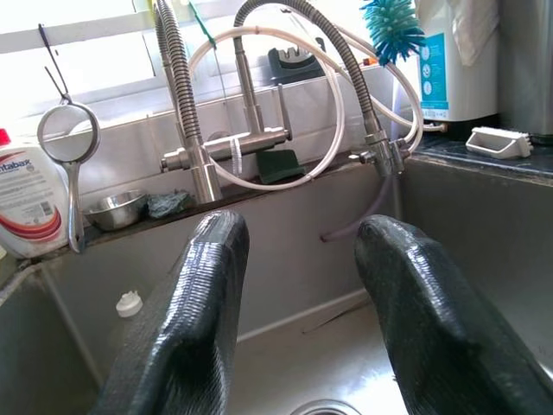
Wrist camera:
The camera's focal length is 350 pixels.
Is the spot at <49, 131> nearer to the point the photo was taken from than the faucet located at <193, 129>? (Y/N) N.
Give me the depth of the spot at <162, 296>. A rough figure will do. 6 cm.
Estimate how far from the lens the spot at <473, 178> is. A rough figure will do. 41 cm.
The spot at <436, 208> and the spot at <496, 170>: which one is nearer to the camera? The spot at <496, 170>.
I want to know how far the spot at <242, 104> is from the camera. A rough figure will do. 52 cm.
Depth reading at the spot at <472, 153>? A rough figure will do. 44 cm.
